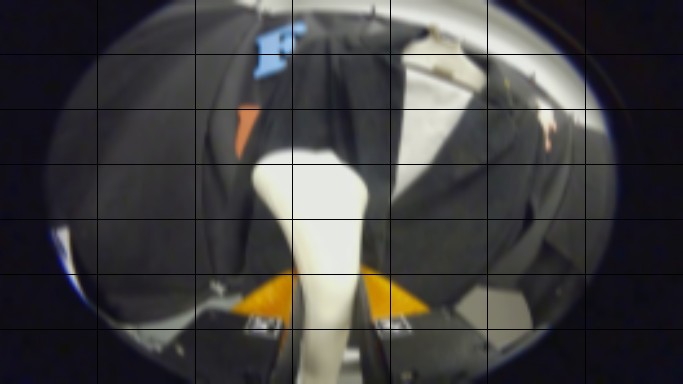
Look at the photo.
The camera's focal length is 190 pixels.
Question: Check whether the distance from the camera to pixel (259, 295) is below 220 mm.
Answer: yes

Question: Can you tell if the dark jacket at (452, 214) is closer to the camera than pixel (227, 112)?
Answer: yes

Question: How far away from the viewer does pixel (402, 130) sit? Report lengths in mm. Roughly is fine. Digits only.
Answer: 179

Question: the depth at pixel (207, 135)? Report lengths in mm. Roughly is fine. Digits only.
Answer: 581

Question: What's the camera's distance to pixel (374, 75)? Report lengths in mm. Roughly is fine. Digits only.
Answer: 163

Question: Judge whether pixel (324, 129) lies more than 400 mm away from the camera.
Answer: no

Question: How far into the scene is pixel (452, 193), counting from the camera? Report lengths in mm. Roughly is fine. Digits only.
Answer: 169

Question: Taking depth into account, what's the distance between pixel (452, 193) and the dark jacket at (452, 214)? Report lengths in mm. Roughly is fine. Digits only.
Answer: 25

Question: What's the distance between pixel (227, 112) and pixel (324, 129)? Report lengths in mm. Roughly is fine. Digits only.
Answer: 645

